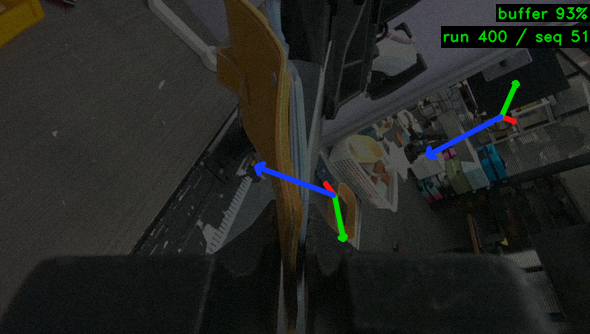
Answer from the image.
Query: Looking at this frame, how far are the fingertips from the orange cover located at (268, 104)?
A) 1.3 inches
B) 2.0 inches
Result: B)
